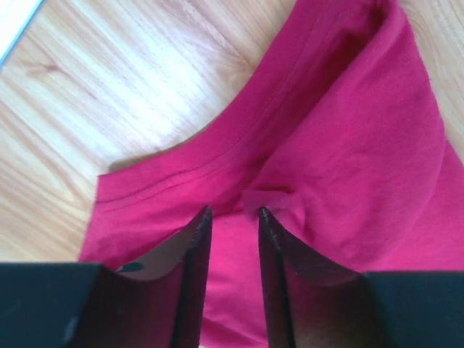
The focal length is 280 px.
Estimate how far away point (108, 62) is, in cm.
14.2
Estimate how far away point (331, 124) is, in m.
0.138
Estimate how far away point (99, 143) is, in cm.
16.4
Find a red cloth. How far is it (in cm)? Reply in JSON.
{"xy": [330, 139], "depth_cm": 14.4}
